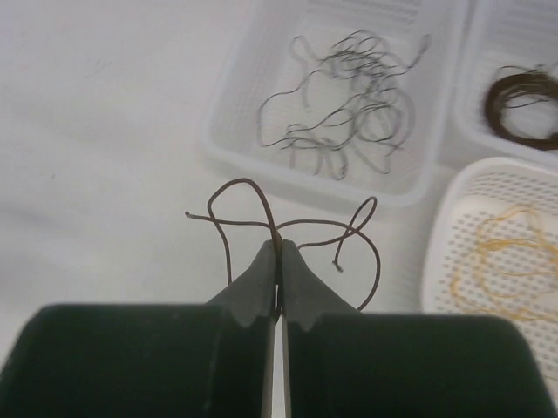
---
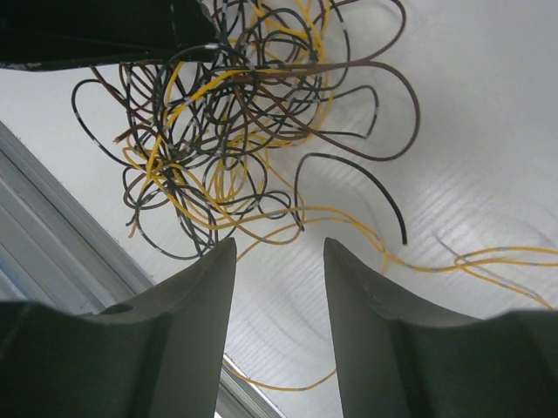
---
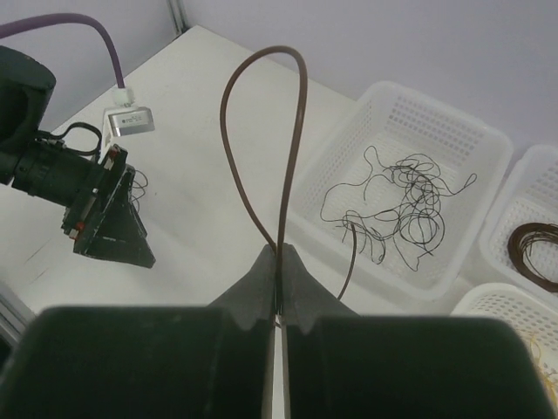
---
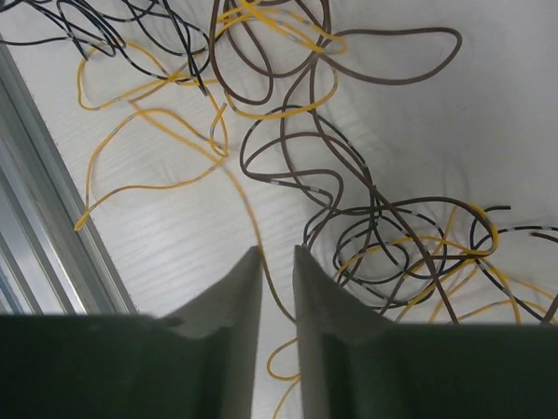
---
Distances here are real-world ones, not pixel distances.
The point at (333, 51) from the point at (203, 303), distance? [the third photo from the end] 16.6 cm
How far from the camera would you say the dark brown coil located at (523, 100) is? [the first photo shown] 49.6 cm
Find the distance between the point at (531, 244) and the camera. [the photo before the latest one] 58.0 cm
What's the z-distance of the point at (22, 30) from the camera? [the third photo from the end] 9.5 cm
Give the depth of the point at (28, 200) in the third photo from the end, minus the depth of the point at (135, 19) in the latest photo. 8.4 cm
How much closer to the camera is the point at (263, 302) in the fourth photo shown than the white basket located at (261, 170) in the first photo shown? 17.3 cm
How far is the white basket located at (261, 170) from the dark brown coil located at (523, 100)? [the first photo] 41.8 cm
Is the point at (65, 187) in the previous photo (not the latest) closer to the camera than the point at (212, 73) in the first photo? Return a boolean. true
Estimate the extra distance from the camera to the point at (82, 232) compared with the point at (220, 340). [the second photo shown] 14.6 cm
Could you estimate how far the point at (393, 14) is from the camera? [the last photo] 15.6 cm
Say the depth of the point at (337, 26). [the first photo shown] 55.0 cm
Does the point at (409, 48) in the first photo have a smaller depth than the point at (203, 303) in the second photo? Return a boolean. false
